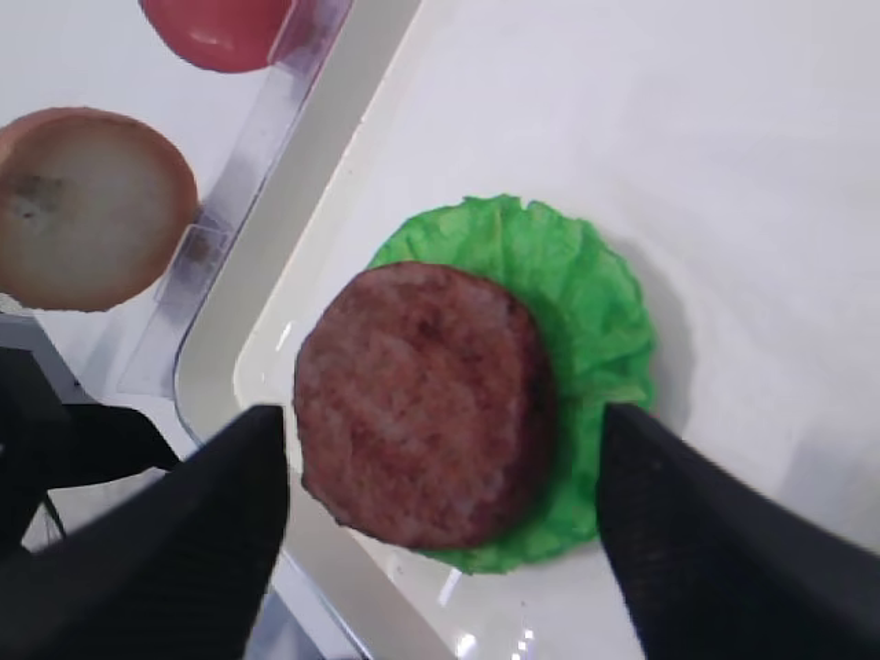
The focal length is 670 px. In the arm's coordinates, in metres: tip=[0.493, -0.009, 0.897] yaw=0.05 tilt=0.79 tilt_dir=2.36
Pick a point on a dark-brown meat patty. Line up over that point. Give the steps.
Dark-brown meat patty: pixel (420, 400)
Spot straight below the gripper: (628, 441)
Gap right in the picture ≈ -0.038 m
Gap up in the picture ≈ 0.010 m
Picture right, in the arm's axes = (cos(yaw), sin(yaw)) = (cos(0.05), sin(0.05)) = (0.999, 0.050)
Picture up, in the arm's axes = (-sin(yaw), cos(yaw)) = (-0.050, 0.999)
Move = gap right × picture right + gap up × picture up = -0.038 × (0.999, 0.050) + 0.010 × (-0.050, 0.999) = (-0.038, 0.008) m
Target = tip + move = (0.493, -0.009) + (-0.038, 0.008) = (0.455, -0.001) m
Distance to move = √((-0.038)² + 0.008²) = 0.039 m
Lined up before moving (within 0.02 m)? 0.039 ≥ 0.02, so no
